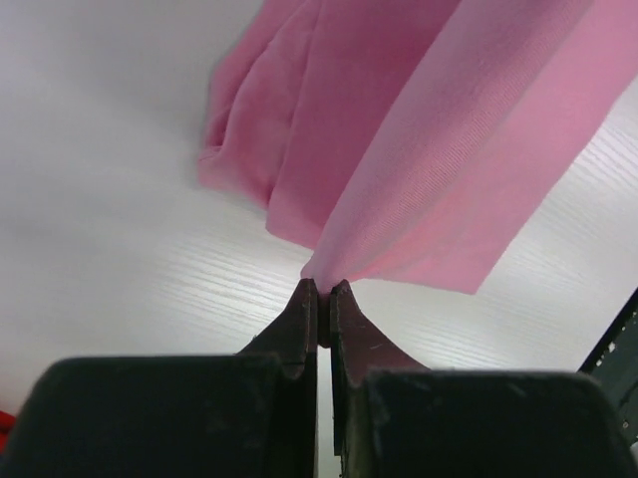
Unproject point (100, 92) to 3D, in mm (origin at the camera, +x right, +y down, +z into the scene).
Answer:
(-111, -73, 190)

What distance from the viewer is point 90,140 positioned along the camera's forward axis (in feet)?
0.645

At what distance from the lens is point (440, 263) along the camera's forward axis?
0.273m

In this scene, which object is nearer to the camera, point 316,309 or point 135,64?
point 316,309

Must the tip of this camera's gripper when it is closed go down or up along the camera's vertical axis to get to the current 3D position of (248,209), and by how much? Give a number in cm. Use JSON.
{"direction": "up", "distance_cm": 3.7}

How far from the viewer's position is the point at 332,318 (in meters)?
0.102

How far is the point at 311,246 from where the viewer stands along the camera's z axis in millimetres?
242

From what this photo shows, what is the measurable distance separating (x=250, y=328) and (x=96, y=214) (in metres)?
0.114

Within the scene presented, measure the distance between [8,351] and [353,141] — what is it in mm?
232

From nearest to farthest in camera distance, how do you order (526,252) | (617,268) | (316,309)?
1. (316,309)
2. (526,252)
3. (617,268)

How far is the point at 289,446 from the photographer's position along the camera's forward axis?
5.5cm

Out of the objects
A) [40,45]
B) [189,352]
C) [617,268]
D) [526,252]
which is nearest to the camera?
[40,45]

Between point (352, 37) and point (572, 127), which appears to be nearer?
point (352, 37)

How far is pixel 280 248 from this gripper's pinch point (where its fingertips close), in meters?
0.098

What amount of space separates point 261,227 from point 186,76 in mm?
91

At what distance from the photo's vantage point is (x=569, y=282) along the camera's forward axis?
315 millimetres

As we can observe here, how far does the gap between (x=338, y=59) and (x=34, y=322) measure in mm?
226

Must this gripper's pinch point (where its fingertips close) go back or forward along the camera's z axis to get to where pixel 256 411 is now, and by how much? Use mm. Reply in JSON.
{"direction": "back", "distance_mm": 116}

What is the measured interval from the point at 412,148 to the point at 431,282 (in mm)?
161

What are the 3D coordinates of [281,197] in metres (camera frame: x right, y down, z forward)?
(-0.024, -0.024, 0.222)

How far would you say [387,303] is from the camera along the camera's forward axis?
27.7 centimetres

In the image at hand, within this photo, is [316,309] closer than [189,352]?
Yes

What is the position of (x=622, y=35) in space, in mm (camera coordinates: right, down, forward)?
(187, -128, 242)

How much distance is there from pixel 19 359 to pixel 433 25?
303 mm

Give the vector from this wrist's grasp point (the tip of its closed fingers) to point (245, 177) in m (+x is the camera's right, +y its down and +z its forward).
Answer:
(-0.044, -0.053, 0.067)

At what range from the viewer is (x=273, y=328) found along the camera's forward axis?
0.314 feet

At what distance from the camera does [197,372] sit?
0.034m
